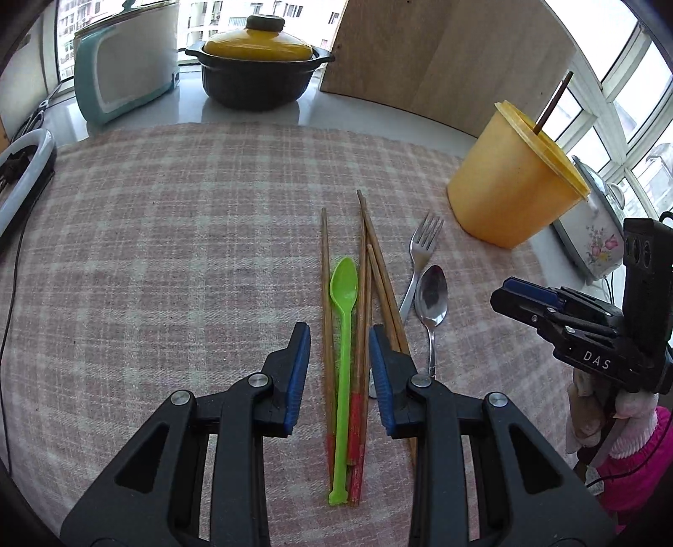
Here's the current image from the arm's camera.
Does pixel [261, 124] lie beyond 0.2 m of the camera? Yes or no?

yes

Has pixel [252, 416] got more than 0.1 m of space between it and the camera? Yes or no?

no

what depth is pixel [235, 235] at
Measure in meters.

0.185

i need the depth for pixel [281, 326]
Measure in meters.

0.165

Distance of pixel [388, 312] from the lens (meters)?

0.187

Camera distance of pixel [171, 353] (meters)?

0.132

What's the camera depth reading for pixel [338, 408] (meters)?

0.143

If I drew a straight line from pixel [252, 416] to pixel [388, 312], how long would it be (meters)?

0.139

